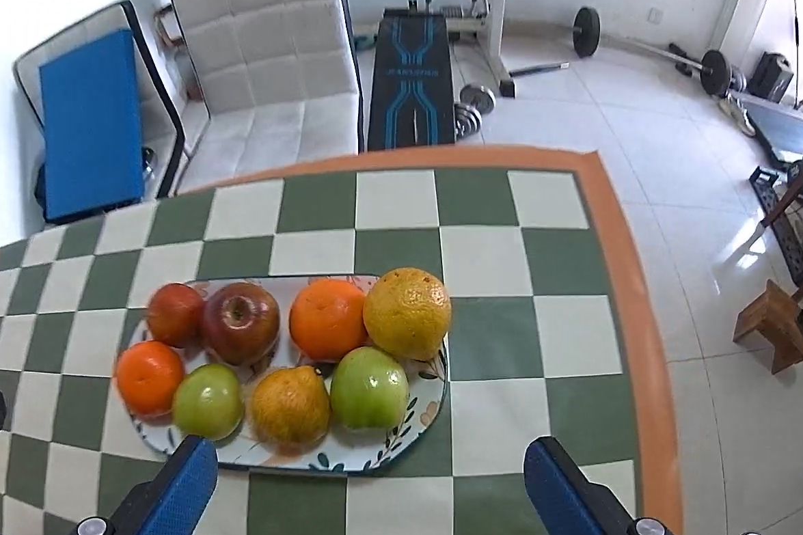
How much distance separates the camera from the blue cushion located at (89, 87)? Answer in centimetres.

Approx. 71.1 centimetres

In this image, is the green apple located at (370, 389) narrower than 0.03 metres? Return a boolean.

False

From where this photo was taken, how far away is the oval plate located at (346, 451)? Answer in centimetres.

Approx. 29.8 centimetres

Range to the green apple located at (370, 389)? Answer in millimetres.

Approx. 274 millimetres

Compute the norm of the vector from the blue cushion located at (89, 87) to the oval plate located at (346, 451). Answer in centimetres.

Approx. 100.1 centimetres

